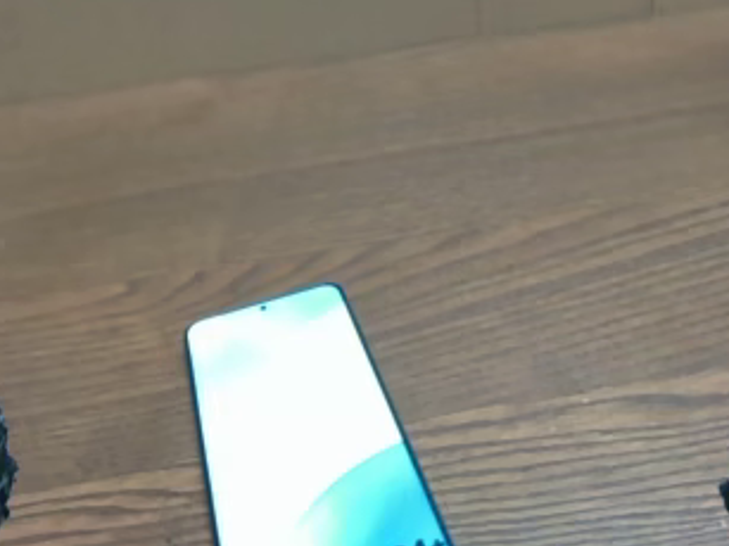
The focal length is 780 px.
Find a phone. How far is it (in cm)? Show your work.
Location: (324, 511)
Endpoints: (206, 462), (403, 432)
Size in the image = sqrt((403 - 206)^2 + (462 - 432)^2) = 199 px
True size ≈ 7.4 cm
Depth = focal length * true size / size in the image = 780 * 7.4 / 199 = 29.0 cm
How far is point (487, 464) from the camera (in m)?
0.285
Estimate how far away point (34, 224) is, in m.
0.452
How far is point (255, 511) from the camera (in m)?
0.267
